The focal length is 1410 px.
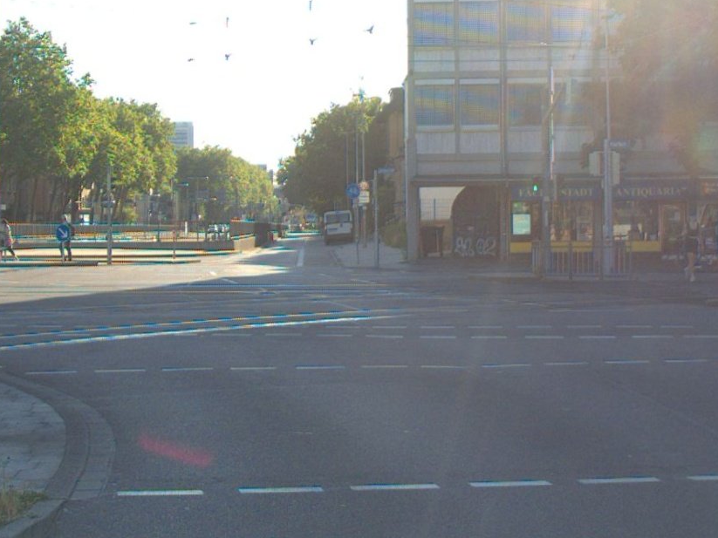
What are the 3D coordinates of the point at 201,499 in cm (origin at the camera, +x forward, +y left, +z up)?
(777, 86, -120)

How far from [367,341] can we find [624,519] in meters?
10.7

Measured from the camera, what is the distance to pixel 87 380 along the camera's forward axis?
13635mm

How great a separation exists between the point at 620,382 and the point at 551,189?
40301 millimetres

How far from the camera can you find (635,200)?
6146cm

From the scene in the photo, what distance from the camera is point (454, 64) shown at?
2171 inches

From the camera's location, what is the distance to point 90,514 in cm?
734

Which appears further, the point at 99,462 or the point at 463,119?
the point at 463,119

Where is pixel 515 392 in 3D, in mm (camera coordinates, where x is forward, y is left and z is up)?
(12848, -1415, -1066)

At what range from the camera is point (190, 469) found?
8.77 m

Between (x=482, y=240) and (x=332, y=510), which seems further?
(x=482, y=240)

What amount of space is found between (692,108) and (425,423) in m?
41.9

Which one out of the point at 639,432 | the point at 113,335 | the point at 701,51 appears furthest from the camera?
the point at 701,51

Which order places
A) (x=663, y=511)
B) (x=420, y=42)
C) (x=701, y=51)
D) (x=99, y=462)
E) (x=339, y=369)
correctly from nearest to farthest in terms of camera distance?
(x=663, y=511) → (x=99, y=462) → (x=339, y=369) → (x=701, y=51) → (x=420, y=42)

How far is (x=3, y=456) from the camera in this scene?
9120mm

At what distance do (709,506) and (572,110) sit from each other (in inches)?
1901

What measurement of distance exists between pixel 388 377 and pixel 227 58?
2130 centimetres

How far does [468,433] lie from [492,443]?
55cm

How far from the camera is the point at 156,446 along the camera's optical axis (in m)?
9.52

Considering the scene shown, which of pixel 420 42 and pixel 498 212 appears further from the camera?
pixel 498 212

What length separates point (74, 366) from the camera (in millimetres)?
14880

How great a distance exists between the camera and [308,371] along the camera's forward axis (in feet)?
47.5

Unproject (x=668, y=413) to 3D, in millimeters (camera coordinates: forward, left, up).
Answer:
(11514, -2507, -1115)
